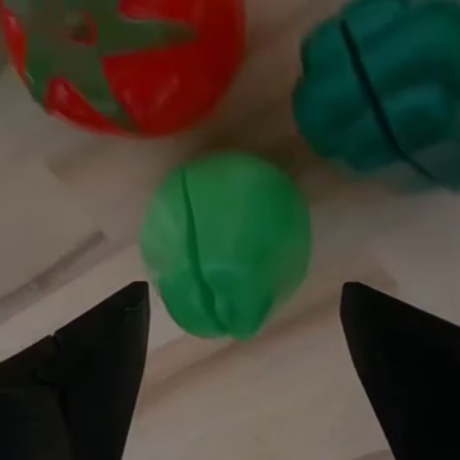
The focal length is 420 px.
**Question:** Could you work out how far sideways the hand needs to shift to line up with the light green toy fruit seen at x=225, y=230?
**Answer:** left 0.6 cm

**Question:** Compute the displacement from the fingertips to the red tomato in the end-effector frame.
**Answer:** left 1.8 cm; up 5.6 cm; back 0.9 cm

